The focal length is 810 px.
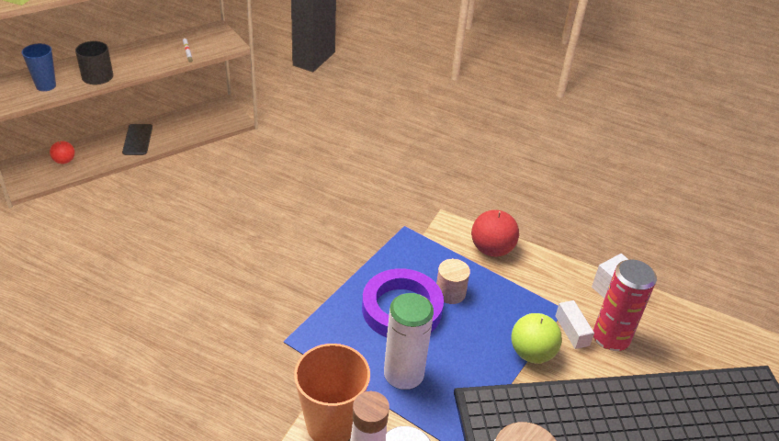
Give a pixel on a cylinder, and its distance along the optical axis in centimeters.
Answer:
(453, 280), 112.3 centimeters

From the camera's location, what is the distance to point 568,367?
1.086 m

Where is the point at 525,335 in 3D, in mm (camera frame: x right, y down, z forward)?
(178, 150, 1051)

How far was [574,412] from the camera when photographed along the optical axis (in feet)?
3.314

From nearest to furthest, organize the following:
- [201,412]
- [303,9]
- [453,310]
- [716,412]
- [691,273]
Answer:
[716,412]
[453,310]
[201,412]
[691,273]
[303,9]

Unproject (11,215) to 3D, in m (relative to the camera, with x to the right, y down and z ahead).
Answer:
(-1.054, -0.014, 2.248)

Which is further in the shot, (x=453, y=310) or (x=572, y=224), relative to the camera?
(x=572, y=224)

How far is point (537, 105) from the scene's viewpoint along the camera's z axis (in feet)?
9.232

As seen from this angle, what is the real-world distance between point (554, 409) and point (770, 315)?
54.79 inches

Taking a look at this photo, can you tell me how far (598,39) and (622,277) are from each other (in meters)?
2.344

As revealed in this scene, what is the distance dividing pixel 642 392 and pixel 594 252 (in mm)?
1279

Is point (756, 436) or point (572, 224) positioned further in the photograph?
point (572, 224)

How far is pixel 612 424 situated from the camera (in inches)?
39.43

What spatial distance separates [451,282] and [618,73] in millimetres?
2122

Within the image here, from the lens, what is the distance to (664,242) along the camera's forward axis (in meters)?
2.335

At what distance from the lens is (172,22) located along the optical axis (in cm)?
307.2

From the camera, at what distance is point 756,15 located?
3416 millimetres

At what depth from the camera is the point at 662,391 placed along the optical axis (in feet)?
3.420
